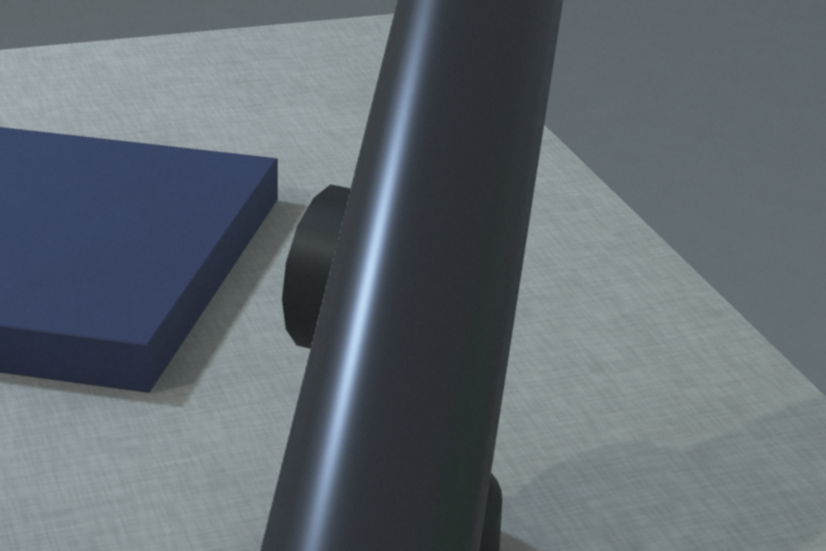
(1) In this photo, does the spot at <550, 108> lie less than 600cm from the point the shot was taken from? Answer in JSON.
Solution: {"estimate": true}
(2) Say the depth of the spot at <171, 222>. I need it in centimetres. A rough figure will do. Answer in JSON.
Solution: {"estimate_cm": 102}
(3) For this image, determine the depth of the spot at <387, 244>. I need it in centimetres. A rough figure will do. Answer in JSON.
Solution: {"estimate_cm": 49}
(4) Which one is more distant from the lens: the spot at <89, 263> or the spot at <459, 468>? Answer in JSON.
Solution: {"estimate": "spot at <89, 263>"}
